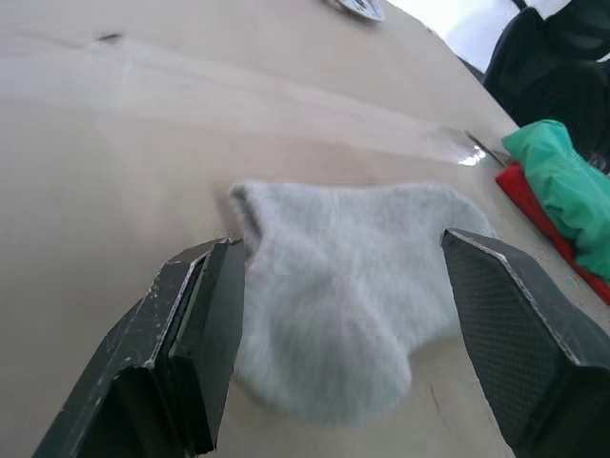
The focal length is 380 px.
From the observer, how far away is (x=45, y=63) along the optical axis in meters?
0.149

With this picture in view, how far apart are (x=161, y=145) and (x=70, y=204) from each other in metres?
0.047

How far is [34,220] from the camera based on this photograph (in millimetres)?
107

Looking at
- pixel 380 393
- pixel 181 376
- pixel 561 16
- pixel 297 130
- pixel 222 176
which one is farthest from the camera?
pixel 561 16

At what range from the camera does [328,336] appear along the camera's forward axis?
0.120 metres

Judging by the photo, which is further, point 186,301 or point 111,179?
point 111,179

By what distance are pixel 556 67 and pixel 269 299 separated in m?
1.030

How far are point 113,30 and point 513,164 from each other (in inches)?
15.04

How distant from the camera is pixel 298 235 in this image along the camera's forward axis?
0.431 ft

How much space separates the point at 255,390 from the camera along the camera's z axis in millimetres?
99

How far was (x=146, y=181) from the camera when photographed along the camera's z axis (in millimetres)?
136

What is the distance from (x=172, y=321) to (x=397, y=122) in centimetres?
30.0

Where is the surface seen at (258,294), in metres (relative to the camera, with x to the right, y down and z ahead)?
(-0.015, 0.021, 0.117)

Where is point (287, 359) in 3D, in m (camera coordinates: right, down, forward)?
(-0.006, 0.039, 0.111)

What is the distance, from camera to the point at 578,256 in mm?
329

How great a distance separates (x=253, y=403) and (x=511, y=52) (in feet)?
3.506

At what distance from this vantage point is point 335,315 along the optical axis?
12.5 centimetres

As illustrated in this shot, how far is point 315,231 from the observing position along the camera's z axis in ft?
0.453

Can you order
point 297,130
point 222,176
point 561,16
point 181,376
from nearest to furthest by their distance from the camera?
1. point 181,376
2. point 222,176
3. point 297,130
4. point 561,16

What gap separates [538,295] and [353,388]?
68 millimetres

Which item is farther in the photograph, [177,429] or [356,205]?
[356,205]

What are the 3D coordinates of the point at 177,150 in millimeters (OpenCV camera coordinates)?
(-53, -32, 155)

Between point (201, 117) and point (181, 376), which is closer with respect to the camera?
point (181, 376)
